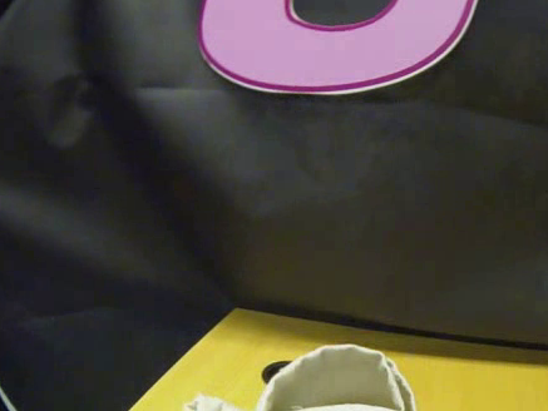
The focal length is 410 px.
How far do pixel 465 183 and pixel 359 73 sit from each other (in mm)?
156

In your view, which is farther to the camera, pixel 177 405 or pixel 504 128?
pixel 177 405

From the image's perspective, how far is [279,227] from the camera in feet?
1.432

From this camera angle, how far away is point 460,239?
1.209 ft

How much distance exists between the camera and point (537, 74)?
290 mm

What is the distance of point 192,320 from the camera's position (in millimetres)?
544

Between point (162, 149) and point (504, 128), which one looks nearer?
point (504, 128)

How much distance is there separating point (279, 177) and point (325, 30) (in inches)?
6.64

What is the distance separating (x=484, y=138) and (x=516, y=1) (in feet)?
0.520

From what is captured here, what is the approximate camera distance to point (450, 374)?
0.386 meters

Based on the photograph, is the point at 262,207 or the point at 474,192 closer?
the point at 474,192

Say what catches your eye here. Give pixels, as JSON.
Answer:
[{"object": "open cuff", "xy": [336, 381]}]

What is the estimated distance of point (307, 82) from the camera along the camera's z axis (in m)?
0.366

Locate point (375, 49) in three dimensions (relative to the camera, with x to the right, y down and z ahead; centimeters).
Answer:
(7.4, -16.2, 33.5)

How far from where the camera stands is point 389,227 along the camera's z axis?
1.285 ft

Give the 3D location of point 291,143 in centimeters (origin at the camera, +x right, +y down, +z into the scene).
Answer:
(1.4, -6.8, 39.4)

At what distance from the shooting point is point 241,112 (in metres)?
0.402

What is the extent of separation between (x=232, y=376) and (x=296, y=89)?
348 millimetres
